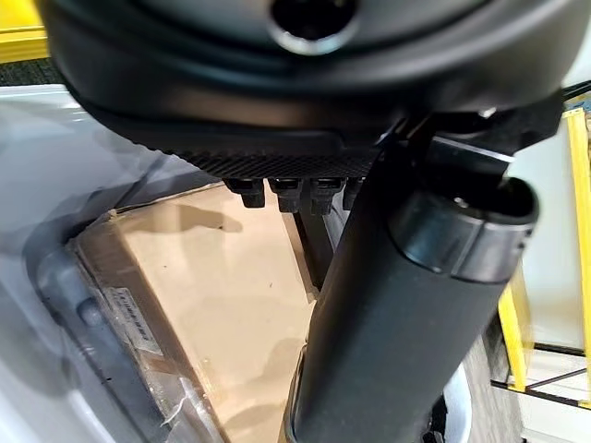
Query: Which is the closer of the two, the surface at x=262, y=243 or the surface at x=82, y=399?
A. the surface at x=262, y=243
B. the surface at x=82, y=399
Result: B. the surface at x=82, y=399
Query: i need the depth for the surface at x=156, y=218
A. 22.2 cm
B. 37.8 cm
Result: A. 22.2 cm
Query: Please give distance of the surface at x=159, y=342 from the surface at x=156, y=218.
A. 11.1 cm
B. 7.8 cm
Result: A. 11.1 cm
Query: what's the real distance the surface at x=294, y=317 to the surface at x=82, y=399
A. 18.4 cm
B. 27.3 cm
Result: A. 18.4 cm
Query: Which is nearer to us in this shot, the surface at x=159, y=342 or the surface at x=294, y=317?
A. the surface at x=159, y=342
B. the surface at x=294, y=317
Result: A. the surface at x=159, y=342
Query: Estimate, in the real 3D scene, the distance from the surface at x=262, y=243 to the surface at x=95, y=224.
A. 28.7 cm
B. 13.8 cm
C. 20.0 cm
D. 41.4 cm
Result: B. 13.8 cm
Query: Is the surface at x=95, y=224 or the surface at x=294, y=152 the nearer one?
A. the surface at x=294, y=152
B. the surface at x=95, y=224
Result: A. the surface at x=294, y=152
